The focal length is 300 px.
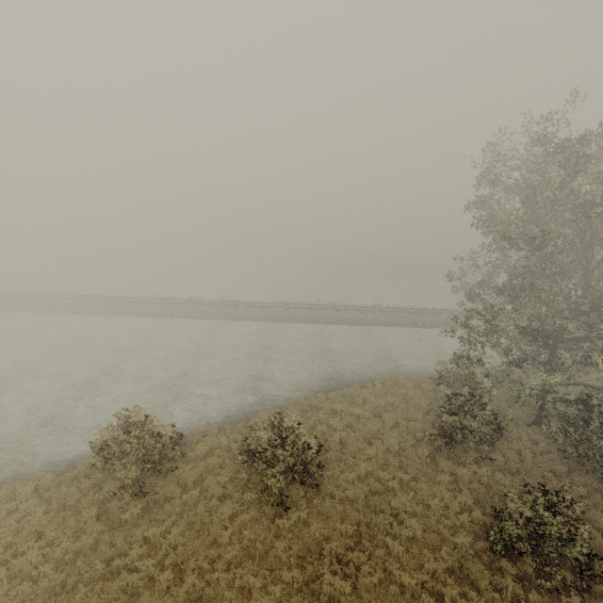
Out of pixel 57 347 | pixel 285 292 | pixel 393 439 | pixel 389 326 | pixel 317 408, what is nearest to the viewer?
pixel 393 439

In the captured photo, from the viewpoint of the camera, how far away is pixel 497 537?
31.2 feet

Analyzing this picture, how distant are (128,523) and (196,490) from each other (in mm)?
2287

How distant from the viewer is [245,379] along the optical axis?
20.3 m

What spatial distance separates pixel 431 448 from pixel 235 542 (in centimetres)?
932

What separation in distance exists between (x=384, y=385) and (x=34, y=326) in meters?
31.7

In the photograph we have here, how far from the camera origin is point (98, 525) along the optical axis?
9.97 meters

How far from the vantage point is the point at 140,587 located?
851cm

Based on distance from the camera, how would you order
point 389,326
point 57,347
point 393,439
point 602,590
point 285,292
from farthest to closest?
point 285,292
point 389,326
point 57,347
point 393,439
point 602,590

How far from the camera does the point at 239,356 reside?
2370 centimetres

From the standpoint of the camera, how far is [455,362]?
48.9 ft

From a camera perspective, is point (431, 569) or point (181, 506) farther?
point (181, 506)

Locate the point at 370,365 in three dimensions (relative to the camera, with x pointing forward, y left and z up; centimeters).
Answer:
(2323, -534, -490)

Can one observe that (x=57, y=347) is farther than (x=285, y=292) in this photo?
No

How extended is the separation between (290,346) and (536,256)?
58.9 ft

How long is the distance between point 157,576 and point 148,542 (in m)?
1.59

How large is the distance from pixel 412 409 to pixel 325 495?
24.0 feet

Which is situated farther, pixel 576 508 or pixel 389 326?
pixel 389 326

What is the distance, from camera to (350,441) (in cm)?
1415

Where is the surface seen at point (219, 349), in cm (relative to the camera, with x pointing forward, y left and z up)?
(2491, 681, -393)

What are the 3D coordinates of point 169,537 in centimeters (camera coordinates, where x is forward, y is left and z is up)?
(953, 418, -746)

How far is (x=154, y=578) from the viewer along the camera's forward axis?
28.8 ft
